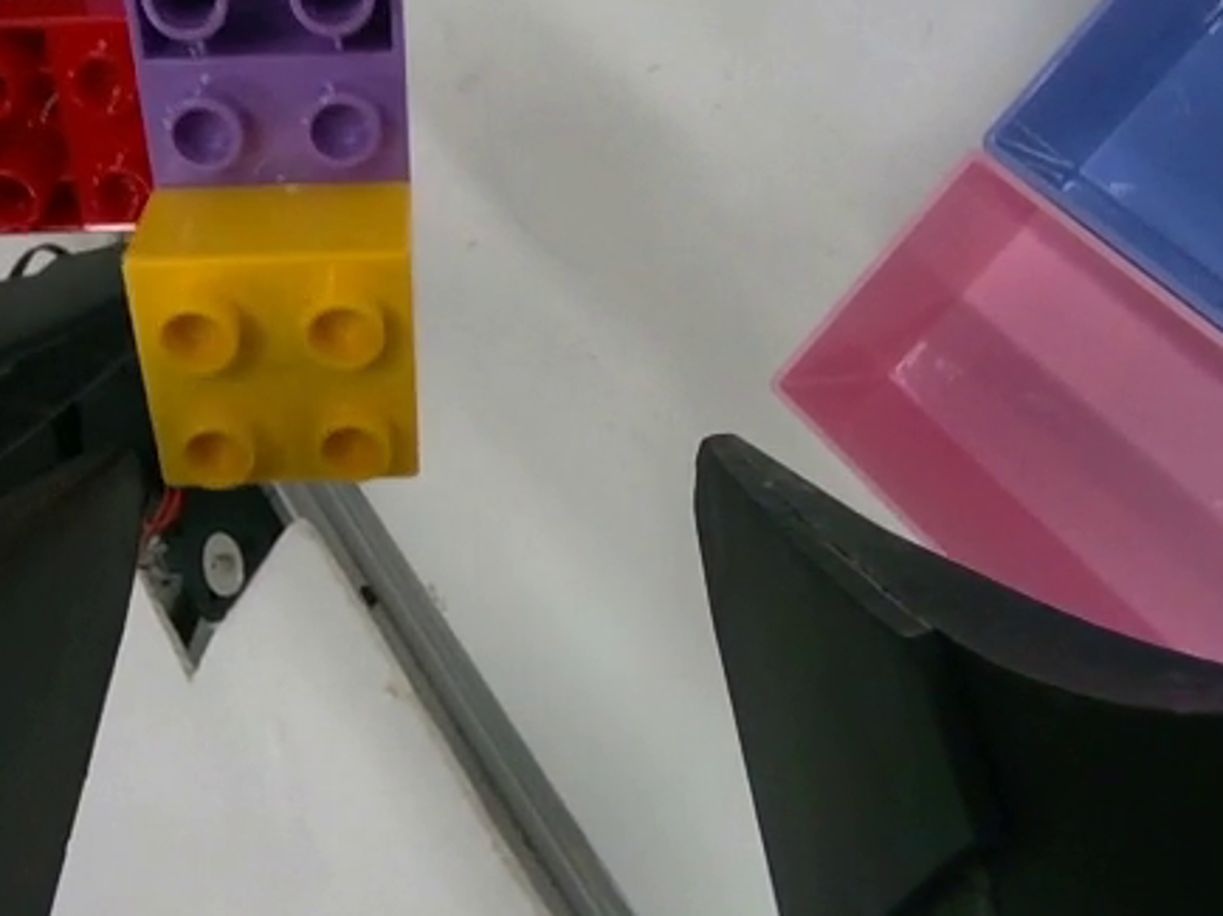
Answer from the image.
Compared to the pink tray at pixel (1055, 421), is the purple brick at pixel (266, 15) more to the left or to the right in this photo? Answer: Left.
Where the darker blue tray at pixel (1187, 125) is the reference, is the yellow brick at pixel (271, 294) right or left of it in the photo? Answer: Left.
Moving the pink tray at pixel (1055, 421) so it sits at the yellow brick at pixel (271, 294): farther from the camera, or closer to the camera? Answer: Closer.
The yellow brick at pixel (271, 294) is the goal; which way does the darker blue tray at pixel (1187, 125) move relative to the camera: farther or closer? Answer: Closer.
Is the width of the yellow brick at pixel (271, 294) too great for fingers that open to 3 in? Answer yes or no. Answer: No.
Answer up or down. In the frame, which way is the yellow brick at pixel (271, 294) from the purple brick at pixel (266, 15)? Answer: Down.
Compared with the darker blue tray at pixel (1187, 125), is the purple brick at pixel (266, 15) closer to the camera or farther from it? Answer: Closer.
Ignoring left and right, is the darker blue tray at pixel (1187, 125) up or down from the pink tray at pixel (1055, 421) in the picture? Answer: Up.
